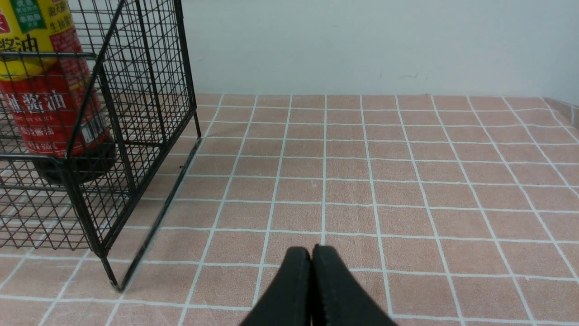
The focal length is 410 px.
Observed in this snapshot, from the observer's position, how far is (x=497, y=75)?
0.583 meters

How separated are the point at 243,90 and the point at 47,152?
12.79 inches

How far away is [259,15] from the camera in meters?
0.557

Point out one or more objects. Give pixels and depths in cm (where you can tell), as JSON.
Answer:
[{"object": "rack", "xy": [135, 113]}, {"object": "soy-sauce bottle", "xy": [49, 108], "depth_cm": 32.5}]

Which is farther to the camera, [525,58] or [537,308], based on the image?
[525,58]

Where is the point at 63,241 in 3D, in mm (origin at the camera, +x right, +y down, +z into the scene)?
(-203, 62, 357)

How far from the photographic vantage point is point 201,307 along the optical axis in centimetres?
30.3

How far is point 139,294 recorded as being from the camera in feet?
1.030

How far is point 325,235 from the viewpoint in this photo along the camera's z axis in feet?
1.194

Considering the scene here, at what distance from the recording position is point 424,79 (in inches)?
23.38

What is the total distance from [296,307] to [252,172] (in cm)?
37.3

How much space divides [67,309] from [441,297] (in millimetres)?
277

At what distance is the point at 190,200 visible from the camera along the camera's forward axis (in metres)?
0.412

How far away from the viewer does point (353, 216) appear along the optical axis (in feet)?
1.262

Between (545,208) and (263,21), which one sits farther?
(263,21)

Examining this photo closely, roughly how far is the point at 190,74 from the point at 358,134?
0.213 metres

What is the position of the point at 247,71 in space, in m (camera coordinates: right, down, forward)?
(-0.075, -0.146, 0.606)

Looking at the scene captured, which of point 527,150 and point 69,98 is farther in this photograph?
point 527,150
